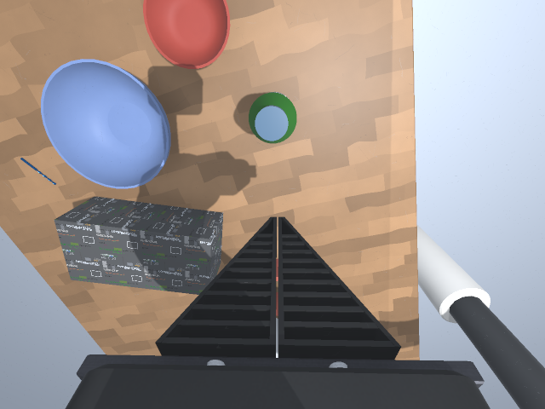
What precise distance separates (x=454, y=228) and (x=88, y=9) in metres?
1.54

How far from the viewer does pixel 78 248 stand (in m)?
0.35

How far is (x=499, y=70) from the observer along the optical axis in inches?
37.69

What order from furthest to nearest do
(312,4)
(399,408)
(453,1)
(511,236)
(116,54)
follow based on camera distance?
(511,236), (453,1), (116,54), (312,4), (399,408)

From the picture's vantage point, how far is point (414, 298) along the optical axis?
48.1cm

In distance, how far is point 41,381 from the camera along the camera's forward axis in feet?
6.28

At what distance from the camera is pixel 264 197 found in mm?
398

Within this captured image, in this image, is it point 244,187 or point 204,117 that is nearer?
point 204,117

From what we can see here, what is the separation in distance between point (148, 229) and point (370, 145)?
337mm

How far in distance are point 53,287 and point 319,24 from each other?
0.66 m

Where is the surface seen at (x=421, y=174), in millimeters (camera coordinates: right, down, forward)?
(687, -140, 1140)

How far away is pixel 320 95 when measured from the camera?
0.33 m

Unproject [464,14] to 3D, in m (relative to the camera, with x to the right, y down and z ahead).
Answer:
(0.690, -0.684, 0.887)

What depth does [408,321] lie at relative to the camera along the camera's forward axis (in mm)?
507

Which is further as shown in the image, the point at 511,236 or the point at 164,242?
the point at 511,236

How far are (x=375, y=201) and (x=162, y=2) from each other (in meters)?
0.39

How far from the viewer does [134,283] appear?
1.227ft
